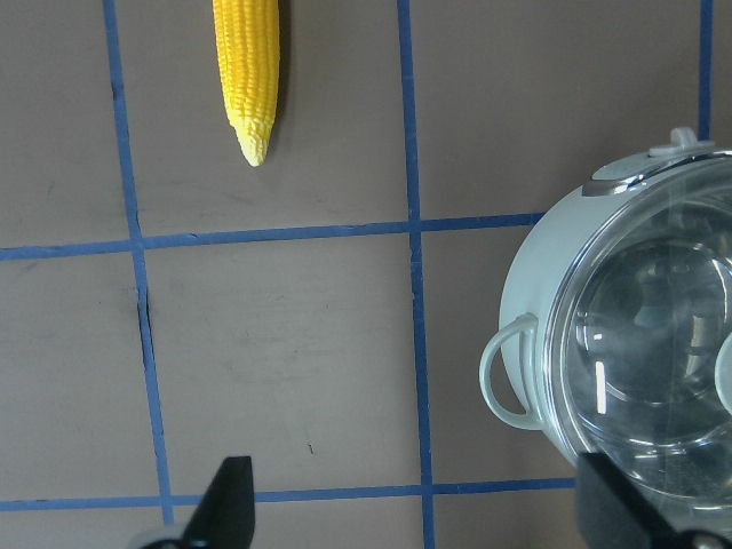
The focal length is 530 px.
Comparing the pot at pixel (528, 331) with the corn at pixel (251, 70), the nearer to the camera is the pot.
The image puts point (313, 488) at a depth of 47.7 cm.
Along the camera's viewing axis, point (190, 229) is 45.0 cm out.
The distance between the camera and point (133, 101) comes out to 43.8 cm.
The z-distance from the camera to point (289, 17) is 42.8 cm.
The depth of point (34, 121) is 44.0 cm.
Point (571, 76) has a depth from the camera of 42.8 cm.
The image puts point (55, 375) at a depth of 46.8 cm.
